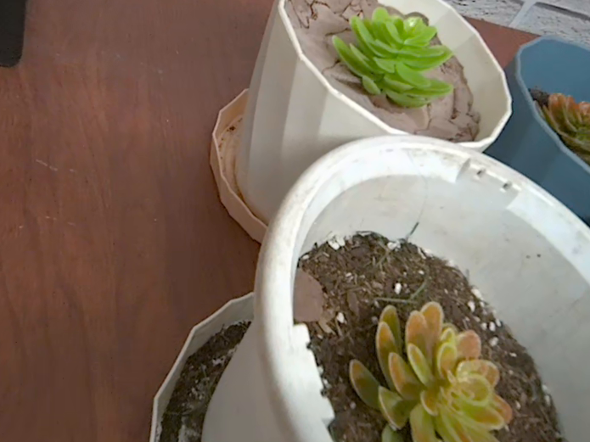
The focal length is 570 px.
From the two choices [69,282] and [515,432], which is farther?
[69,282]

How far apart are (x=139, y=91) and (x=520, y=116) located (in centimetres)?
24.2

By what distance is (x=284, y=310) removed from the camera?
0.525 ft

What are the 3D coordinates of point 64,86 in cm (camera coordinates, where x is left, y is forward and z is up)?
(14.9, 36.0, 8.1)

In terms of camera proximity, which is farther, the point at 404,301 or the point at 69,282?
the point at 69,282

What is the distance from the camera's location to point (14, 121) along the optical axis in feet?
1.079

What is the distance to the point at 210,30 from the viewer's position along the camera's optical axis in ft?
1.478

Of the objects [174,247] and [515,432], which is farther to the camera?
[174,247]

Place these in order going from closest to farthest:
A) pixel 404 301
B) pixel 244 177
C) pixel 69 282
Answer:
pixel 404 301 → pixel 69 282 → pixel 244 177

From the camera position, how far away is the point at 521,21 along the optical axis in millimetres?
723

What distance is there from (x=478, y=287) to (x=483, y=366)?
0.200 ft

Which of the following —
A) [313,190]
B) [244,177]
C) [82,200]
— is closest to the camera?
[313,190]

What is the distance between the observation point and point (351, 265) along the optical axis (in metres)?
0.242

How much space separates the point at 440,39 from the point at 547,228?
0.156 meters

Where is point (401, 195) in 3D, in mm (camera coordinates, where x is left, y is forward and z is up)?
(-44, 244, 10)

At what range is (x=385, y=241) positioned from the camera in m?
0.260

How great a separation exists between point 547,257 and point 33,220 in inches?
9.99

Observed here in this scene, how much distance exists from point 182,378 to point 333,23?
0.668ft

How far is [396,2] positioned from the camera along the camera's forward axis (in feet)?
1.164

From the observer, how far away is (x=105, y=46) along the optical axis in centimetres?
39.4

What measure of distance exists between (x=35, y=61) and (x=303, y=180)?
25.2 cm

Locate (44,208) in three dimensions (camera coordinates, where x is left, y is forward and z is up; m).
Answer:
(0.138, 0.308, 0.006)

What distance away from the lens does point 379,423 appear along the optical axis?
0.209m
